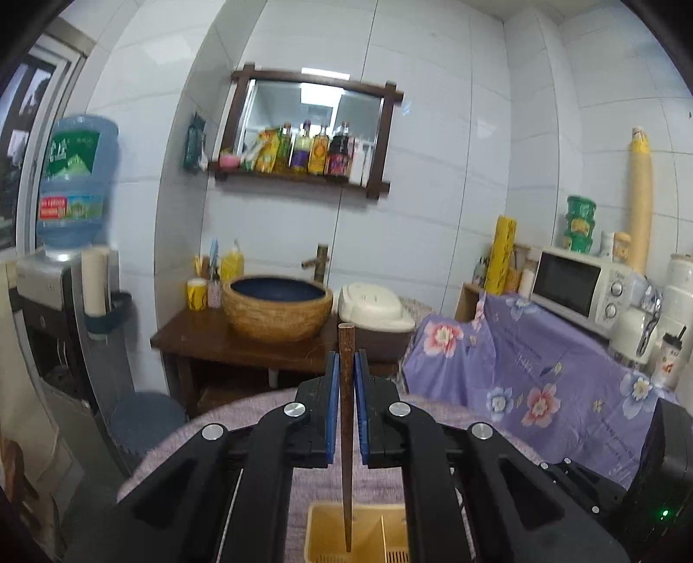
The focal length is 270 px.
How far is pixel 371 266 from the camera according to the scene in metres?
1.197

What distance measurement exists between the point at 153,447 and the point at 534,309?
4.495 feet

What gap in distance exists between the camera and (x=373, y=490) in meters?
0.342

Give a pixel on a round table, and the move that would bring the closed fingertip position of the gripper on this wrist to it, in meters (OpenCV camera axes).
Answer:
(381,490), offset (0.057, 0.291, 0.212)

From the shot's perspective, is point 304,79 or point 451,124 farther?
point 451,124

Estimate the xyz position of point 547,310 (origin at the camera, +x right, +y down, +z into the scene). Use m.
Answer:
(0.794, 0.077, 0.830)

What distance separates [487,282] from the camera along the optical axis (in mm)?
1116

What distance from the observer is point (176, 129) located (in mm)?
582

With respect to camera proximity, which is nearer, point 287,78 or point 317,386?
point 317,386

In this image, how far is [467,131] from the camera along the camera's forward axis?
1082 millimetres

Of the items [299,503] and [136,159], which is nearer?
[299,503]

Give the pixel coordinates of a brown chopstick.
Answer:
(345, 433)

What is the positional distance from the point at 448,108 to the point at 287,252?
107.7cm

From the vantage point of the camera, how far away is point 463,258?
1261 millimetres

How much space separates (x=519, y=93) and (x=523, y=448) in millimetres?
1700

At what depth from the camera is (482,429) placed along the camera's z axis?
0.063 m

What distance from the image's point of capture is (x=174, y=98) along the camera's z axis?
52.5 cm

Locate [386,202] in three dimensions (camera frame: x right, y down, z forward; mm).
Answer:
(174, -394, 1128)

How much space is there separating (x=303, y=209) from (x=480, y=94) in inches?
46.45

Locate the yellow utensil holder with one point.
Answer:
(329, 533)
